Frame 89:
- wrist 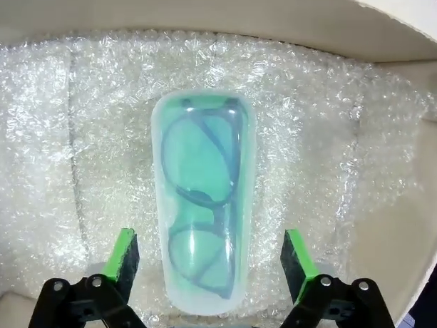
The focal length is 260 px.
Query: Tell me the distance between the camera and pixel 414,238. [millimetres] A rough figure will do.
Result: Roughly 127 mm.
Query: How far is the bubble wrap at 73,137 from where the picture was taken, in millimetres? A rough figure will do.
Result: Roughly 161 mm.
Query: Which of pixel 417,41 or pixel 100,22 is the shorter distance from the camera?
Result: Pixel 417,41.
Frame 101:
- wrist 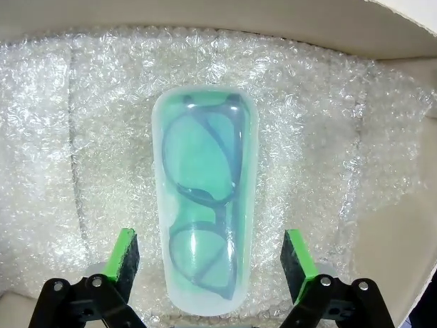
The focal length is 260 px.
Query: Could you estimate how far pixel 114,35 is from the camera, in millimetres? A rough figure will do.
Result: Roughly 145 mm.
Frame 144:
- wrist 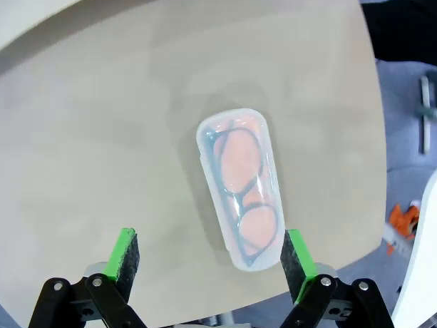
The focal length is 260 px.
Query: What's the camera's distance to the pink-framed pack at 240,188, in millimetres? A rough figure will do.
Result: Roughly 246 mm.
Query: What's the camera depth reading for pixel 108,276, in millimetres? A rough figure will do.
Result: Roughly 92 mm.
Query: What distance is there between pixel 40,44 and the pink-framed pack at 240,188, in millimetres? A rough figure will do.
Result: Roughly 240 mm.
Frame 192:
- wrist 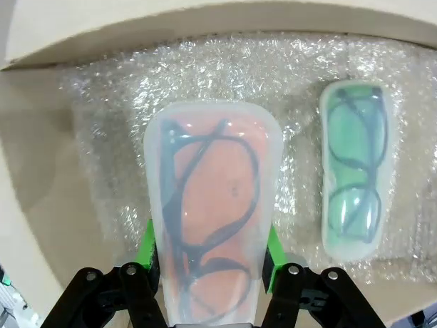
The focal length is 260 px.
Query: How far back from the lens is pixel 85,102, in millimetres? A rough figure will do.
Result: Roughly 190 mm.
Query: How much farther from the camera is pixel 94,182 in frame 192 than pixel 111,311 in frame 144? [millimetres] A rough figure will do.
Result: 134 mm.
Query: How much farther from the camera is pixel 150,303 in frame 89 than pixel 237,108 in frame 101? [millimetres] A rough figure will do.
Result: 65 mm.
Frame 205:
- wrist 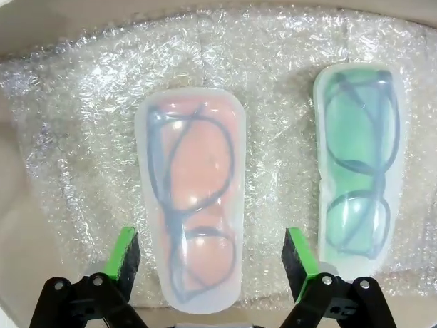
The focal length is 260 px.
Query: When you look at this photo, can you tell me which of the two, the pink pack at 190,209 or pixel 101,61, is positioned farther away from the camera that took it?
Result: The pink pack at 190,209.
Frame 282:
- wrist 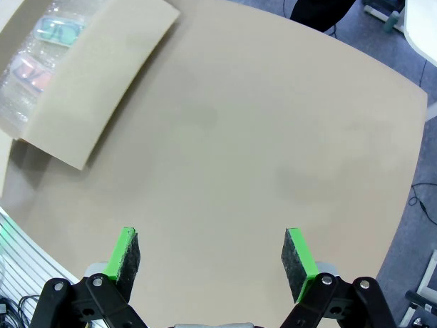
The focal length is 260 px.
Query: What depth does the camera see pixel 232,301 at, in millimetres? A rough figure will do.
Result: Roughly 356 mm.
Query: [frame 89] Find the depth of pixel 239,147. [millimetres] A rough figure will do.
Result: Roughly 148 mm.
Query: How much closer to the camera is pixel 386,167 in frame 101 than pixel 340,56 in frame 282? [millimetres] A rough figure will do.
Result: 248 mm.
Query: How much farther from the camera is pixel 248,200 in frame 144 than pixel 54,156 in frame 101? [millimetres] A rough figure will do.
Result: 89 mm.
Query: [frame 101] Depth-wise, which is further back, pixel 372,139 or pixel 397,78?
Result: Pixel 372,139.
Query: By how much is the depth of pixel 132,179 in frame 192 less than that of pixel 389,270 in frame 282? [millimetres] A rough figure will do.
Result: 879 mm.
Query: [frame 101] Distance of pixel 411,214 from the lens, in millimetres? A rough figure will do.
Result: Roughly 131 mm.
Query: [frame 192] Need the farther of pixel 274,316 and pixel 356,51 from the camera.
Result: Pixel 356,51.
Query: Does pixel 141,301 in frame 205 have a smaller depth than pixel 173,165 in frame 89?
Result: No.
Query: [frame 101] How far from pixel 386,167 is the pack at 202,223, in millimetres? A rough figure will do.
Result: Roughly 133 mm.
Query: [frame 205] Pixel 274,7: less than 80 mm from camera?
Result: No.
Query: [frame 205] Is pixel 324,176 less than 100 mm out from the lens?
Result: No.
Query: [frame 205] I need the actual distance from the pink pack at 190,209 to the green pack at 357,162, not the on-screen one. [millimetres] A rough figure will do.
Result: Roughly 118 mm.
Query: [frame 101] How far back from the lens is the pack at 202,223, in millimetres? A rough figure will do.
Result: Roughly 159 mm.
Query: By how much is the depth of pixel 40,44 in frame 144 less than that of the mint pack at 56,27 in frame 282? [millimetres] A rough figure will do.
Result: 215 mm.
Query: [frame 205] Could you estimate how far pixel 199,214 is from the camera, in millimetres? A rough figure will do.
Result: Roughly 179 mm.
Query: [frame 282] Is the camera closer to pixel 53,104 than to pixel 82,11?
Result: Yes.
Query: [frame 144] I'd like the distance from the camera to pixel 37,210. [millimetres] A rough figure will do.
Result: Roughly 227 mm.
